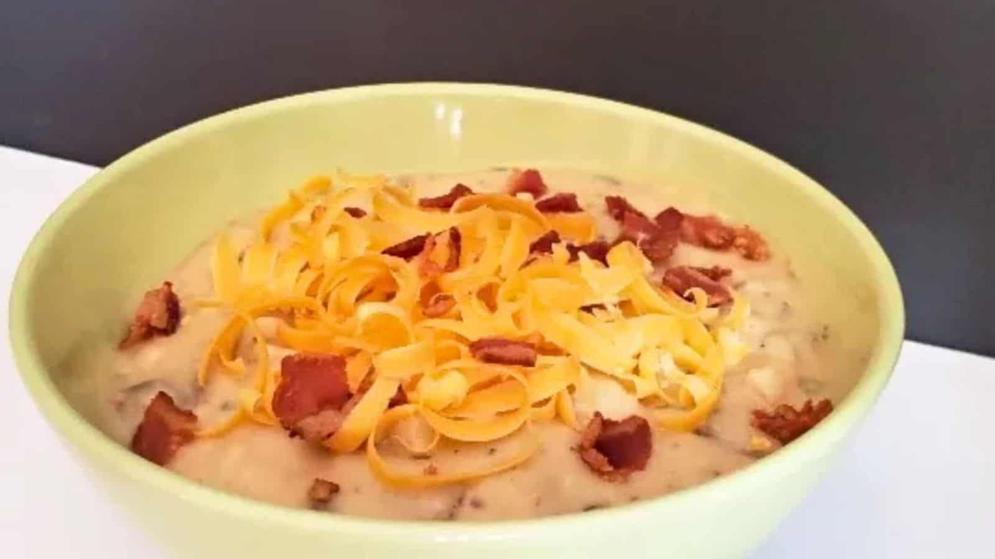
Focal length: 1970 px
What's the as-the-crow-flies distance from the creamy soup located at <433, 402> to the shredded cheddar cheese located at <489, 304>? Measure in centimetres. That's roughly 3.0 cm.
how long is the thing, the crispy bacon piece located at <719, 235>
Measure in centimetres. I make the crispy bacon piece located at <719, 235> about 2.3 cm.
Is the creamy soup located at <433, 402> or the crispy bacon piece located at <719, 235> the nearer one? The closer one is the creamy soup.
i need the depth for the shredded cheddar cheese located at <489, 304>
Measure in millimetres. It's about 349 mm away.
